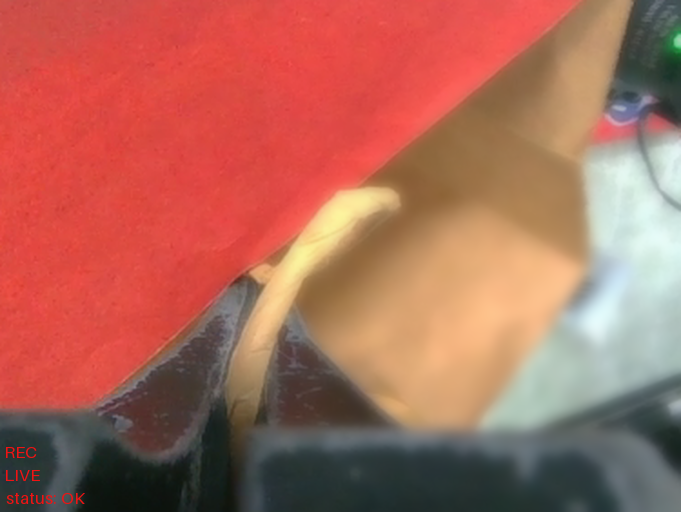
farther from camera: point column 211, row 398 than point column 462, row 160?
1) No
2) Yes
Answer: 1)
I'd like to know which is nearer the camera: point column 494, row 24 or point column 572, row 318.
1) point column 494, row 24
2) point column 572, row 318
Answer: 1)
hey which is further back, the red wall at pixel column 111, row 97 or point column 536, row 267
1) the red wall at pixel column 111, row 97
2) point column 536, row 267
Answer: 2)
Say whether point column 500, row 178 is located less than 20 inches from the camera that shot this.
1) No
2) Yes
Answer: 2)
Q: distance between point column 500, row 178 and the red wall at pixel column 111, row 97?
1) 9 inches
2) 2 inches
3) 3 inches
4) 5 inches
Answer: 4)
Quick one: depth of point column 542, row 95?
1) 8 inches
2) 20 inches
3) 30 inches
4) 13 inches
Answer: 1)
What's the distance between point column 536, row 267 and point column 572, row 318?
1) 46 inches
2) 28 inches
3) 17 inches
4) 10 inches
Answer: 4)
